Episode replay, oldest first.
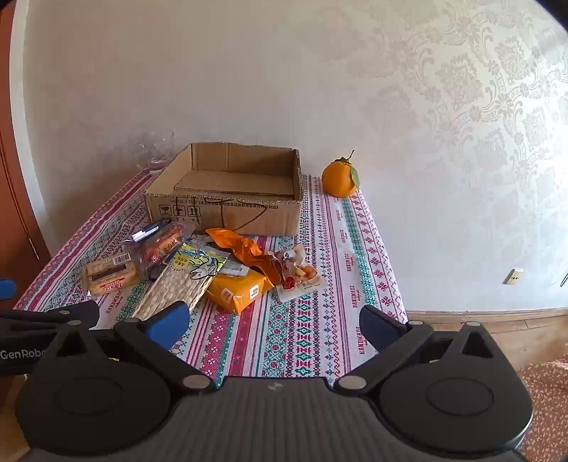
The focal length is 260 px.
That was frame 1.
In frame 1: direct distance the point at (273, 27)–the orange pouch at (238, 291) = 21 inches.
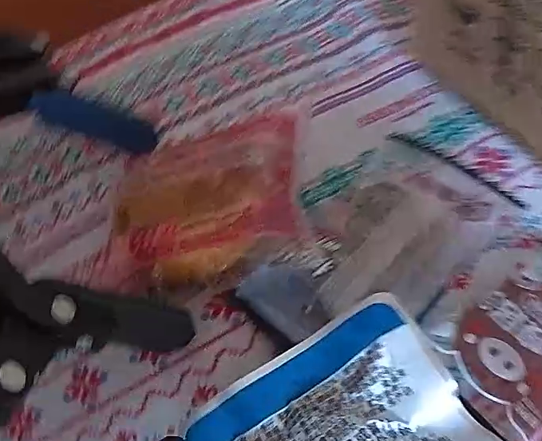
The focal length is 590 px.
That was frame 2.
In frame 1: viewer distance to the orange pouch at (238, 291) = 12 inches.
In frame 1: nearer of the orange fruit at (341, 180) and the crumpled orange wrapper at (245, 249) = The crumpled orange wrapper.
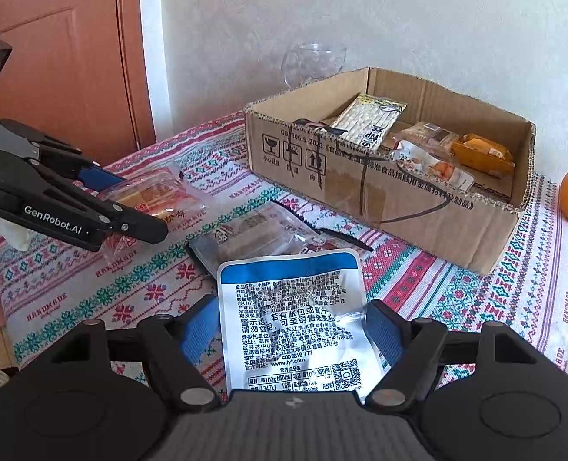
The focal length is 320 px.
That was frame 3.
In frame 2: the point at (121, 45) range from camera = 13 inches.
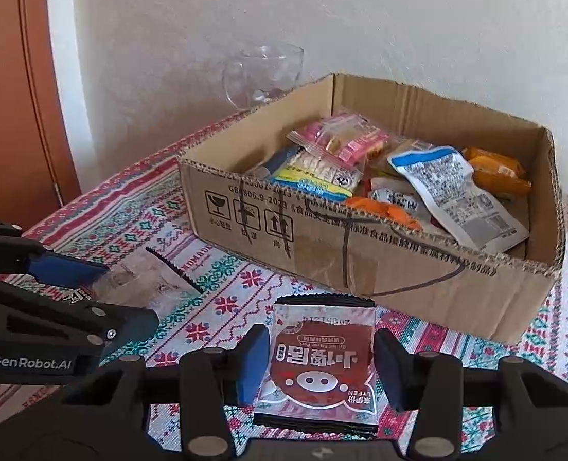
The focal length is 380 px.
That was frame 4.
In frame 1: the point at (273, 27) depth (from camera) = 17 inches.
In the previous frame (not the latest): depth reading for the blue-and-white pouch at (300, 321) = 6 inches.
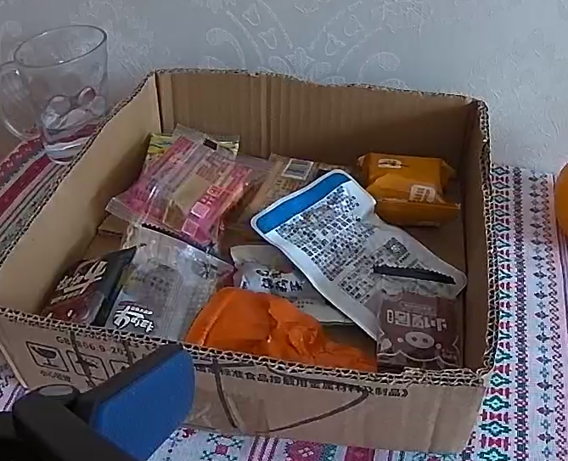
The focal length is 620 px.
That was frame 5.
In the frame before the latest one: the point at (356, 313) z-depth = 6 inches.
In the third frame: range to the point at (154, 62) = 33 inches.
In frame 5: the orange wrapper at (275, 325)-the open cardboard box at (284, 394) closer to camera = The open cardboard box.
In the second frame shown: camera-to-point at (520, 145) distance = 9 inches.
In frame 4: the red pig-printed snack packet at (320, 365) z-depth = 5 inches.
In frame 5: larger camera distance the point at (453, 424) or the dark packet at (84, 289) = The dark packet at (84, 289).
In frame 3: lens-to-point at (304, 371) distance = 5 inches.
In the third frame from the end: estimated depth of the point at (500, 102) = 14 inches.
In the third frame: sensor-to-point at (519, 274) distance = 9 inches.
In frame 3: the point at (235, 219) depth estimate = 10 inches.
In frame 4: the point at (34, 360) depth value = 4 inches.
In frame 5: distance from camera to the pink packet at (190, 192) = 16 inches.
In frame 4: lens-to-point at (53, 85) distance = 29 inches.
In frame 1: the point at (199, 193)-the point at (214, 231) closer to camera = The point at (214, 231).
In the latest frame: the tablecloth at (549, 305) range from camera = 15 inches.
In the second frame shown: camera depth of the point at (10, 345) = 5 inches.
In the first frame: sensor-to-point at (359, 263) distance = 16 inches.
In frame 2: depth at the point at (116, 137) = 10 inches.
